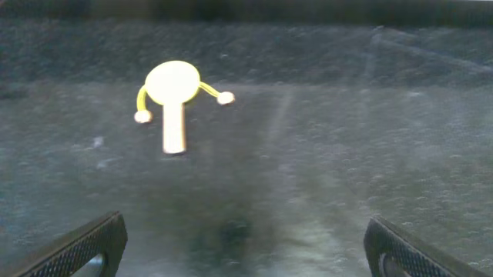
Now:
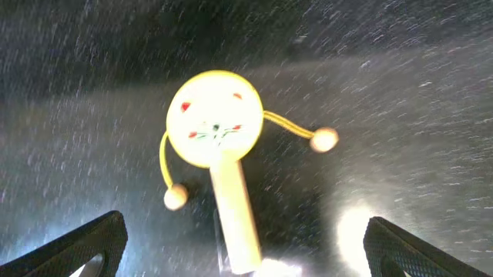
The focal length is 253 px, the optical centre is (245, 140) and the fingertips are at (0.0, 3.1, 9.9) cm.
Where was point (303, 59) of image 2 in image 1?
[222, 65]
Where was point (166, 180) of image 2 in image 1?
[139, 108]
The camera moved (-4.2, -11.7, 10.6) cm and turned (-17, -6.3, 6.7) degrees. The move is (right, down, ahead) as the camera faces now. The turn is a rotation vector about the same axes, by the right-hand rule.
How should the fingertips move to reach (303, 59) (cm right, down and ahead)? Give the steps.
In image 1: (222, 65)
Lens distortion: small
Without the rotation = (222, 65) rotated by (17, 6.3, -6.7) degrees = (234, -24)
Shift in y = -24 - 59 = -83 px
Pixels from centre = -24 - 140 = -164 px
Depth = (focal length * move down - pixels from centre * move ahead) / shift = (253 * (-11.7) - (-164) * 10.6) / (-83) = (-2960.1 - (-1738.4)) / (-83) = -1221.7 / (-83) = 14.7 cm
Right of the camera = (x - centre x) * depth / focal length = (303 - 245) * 14.7 / 253 = 3.4 cm
Down from the camera = (y - centre y) * depth / focal length = (59 - 140) * 14.7 / 253 = -4.7 cm
From the fingertips = (right, down, depth) - fingertips = (3.4, -4.7, 14.7) - (0.0, 3.1, 9.9) = (3.4, -7.8, 4.8) cm
Between the fingers? no
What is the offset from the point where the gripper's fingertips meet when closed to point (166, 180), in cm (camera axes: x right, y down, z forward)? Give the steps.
In image 1: (139, 108)
Lens distortion: small
Without the rotation = (139, 108) rotated by (17, 6.3, -6.7) degrees = (156, 42)
Shift in y = 42 - 180 = -138 px
Pixels from centre = 42 - 140 = -98 px
Depth = (focal length * move down - pixels from centre * move ahead) / shift = (253 * (-11.7) - (-98) * 10.6) / (-138) = (-2960.1 - (-1038.8)) / (-138) = -1921.3 / (-138) = 13.9 cm
Right of the camera = (x - centre x) * depth / focal length = (166 - 245) * 13.9 / 253 = -4.3 cm
Down from the camera = (y - centre y) * depth / focal length = (180 - 140) * 13.9 / 253 = 2.2 cm
From the fingertips = (right, down, depth) - fingertips = (-4.3, 2.2, 13.9) - (0.0, 3.1, 9.9) = (-4.3, -0.9, 4.0) cm
Between the fingers? no
